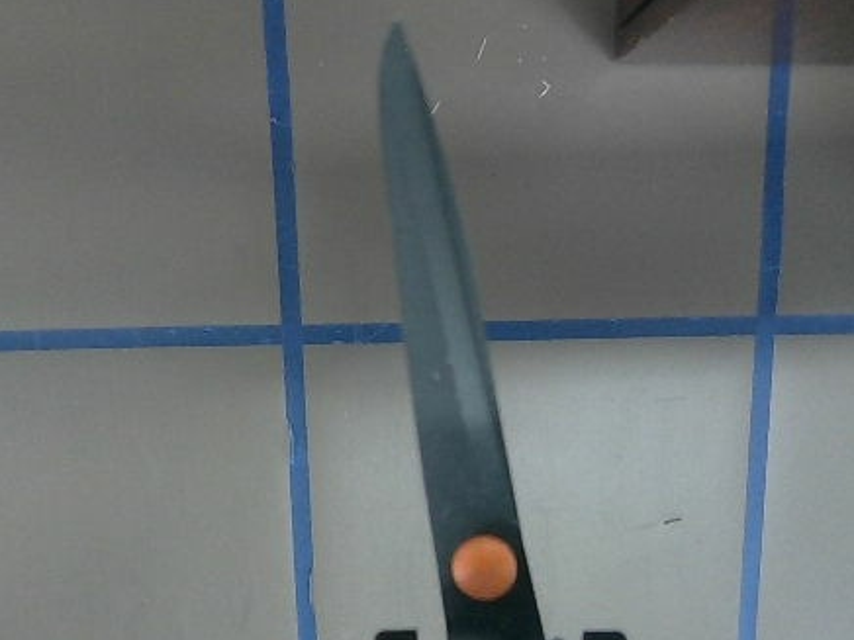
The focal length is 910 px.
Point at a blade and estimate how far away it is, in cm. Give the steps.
Pixel: (494, 637)
Edges: (409, 371), (486, 356)
Size in the image = √((486 − 409)² + (371 − 356)²) = 78 px
Physical size ≈ 1.2 cm
Depth = focal length × physical size ÷ size in the image = 910 × 1.2 ÷ 78 = 14.0 cm
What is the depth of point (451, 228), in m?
0.14
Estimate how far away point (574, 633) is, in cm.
48.0
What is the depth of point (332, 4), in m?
0.42
